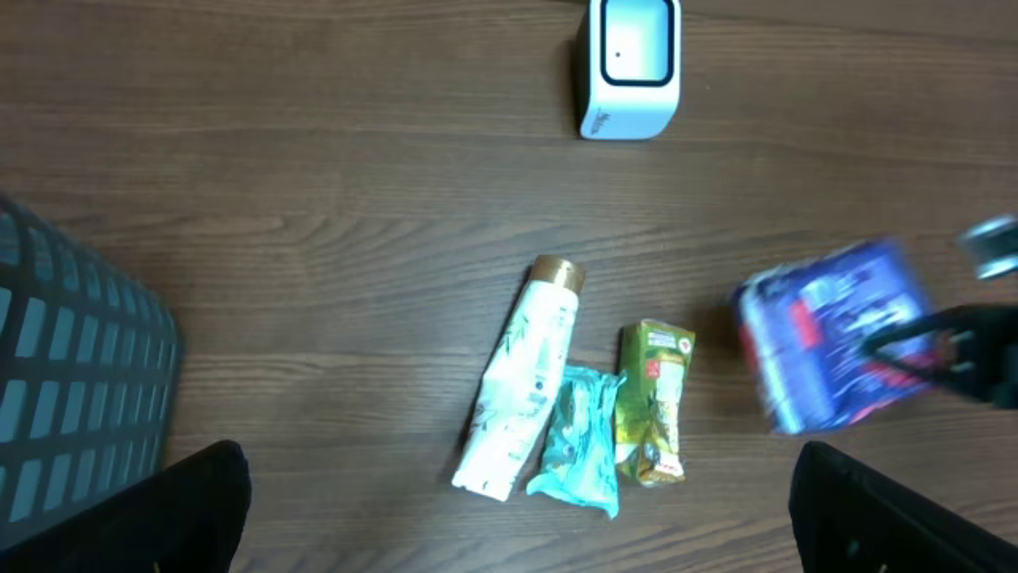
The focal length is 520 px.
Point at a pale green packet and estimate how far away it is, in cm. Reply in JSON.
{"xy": [578, 479], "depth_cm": 42.6}
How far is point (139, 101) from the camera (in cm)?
46.7
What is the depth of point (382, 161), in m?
0.491
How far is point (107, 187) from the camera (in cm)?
44.8
